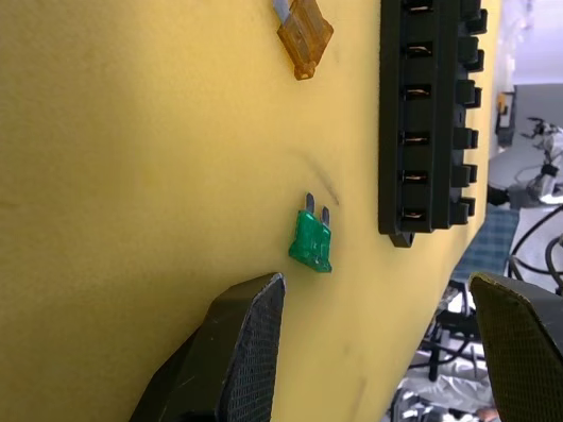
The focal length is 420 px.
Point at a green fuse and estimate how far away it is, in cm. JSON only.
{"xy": [312, 239], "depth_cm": 11.8}
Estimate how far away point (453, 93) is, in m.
0.16
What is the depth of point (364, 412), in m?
0.17
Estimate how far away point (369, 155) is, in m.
0.16
